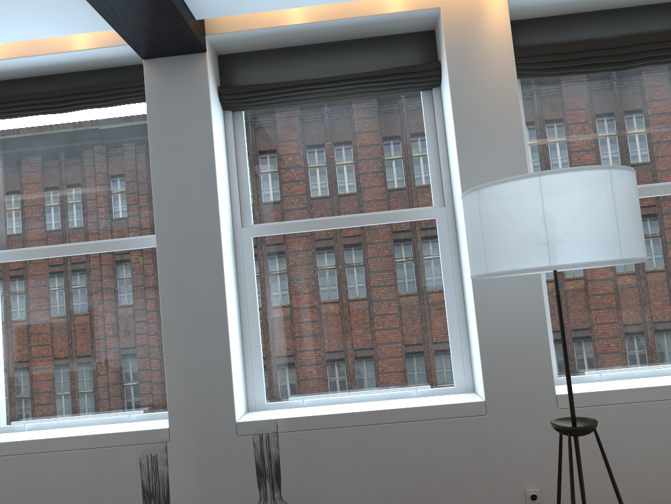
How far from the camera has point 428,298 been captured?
3.69m

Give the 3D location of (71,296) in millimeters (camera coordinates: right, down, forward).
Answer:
(-1738, 291, 3820)

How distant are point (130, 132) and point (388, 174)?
1.76 meters

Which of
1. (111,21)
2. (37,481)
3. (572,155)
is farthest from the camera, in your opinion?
(572,155)

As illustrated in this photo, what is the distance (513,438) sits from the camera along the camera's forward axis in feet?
10.7

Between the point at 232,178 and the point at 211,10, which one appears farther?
the point at 232,178

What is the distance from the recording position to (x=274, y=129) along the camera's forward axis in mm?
3864

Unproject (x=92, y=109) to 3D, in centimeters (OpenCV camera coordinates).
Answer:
(-165, -97, 395)

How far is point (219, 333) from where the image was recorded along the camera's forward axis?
11.2ft

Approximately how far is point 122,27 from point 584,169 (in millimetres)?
2478

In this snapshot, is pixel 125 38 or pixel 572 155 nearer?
pixel 125 38

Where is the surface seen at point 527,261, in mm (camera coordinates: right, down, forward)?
(718, 35, 2171)

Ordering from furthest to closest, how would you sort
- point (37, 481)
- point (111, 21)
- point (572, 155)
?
1. point (572, 155)
2. point (37, 481)
3. point (111, 21)

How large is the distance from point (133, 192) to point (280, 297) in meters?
1.22

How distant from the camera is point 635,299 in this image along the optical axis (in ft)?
11.9

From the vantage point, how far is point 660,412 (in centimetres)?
324

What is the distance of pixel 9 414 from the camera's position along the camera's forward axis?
3.78 metres

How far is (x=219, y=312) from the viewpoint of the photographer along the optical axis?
11.2 feet

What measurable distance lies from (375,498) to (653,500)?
153 cm

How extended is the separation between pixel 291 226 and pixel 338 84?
3.12 feet

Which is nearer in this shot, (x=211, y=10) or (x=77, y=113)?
(x=211, y=10)

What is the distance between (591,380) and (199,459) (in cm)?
241

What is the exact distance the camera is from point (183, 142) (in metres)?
3.51
